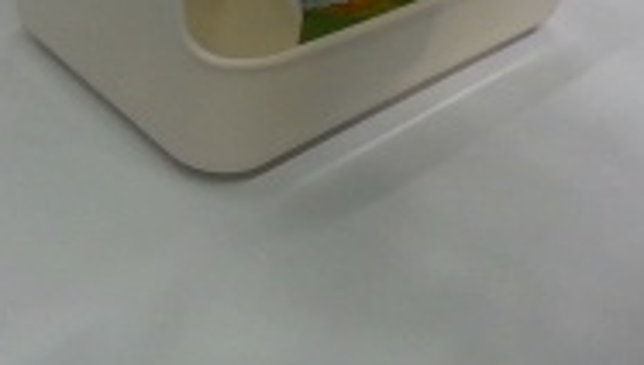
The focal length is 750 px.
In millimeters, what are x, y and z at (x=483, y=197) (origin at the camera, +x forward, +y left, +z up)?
(255, -54, -5)

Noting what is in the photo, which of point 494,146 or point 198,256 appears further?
point 494,146

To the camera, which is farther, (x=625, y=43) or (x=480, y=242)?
(x=625, y=43)

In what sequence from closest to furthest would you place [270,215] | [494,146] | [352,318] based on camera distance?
1. [352,318]
2. [270,215]
3. [494,146]

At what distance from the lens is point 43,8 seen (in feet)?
0.838

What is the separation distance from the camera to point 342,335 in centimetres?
20.3

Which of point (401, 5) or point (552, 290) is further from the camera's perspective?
point (401, 5)

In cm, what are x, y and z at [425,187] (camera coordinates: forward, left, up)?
(25.4, -3.4, -0.2)

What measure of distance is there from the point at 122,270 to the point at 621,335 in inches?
5.63

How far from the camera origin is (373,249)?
0.750 feet

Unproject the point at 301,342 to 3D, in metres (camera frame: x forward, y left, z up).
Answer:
(0.199, 0.006, -0.042)

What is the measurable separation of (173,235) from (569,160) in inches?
5.83

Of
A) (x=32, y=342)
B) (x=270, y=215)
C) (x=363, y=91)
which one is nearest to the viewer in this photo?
(x=32, y=342)

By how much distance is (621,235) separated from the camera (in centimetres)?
25.1

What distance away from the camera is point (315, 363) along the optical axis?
195mm

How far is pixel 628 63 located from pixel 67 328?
26.6cm

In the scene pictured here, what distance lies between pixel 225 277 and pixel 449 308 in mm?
64

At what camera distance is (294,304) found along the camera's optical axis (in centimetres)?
20.8

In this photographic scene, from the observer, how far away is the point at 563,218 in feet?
0.831

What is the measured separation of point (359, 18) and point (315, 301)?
0.323 ft

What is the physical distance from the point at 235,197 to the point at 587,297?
0.110m

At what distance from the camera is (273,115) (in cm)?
22.3

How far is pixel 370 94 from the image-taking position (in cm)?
26.1
